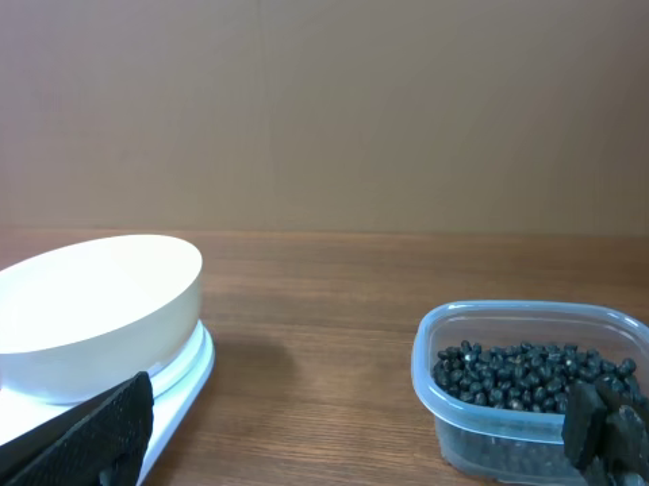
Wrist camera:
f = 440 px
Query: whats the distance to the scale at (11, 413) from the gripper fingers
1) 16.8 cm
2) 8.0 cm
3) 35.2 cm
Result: 3
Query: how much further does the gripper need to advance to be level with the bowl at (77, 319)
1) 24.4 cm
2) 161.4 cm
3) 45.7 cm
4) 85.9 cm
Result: 1
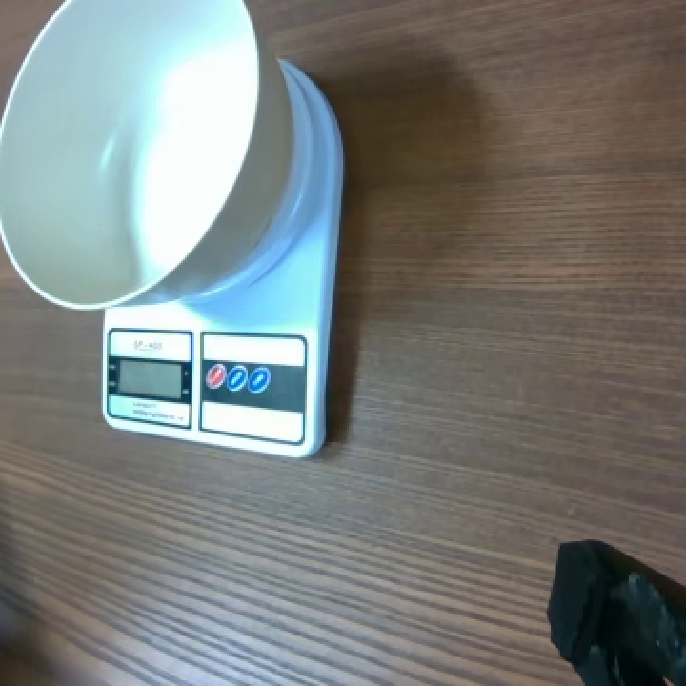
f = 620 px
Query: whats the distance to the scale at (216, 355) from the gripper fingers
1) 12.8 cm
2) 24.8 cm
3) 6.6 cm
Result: 2
